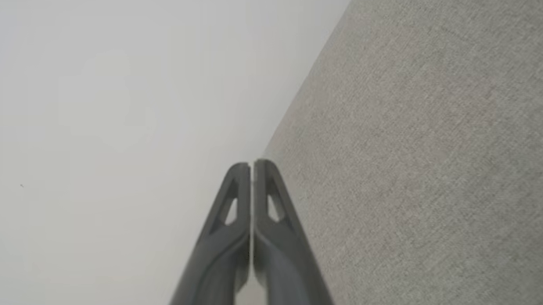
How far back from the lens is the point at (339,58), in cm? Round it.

From the lens, the point at (339,58) is about 36 cm away.

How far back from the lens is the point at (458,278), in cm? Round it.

From the lens, the point at (458,278) is about 18 cm away.

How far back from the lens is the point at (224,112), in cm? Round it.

From the lens, the point at (224,112) is about 65 cm away.

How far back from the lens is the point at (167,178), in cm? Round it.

From the lens, the point at (167,178) is about 72 cm away.

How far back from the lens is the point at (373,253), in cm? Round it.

From the lens, the point at (373,253) is about 23 cm away.

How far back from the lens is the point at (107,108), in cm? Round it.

From the lens, the point at (107,108) is about 62 cm away.

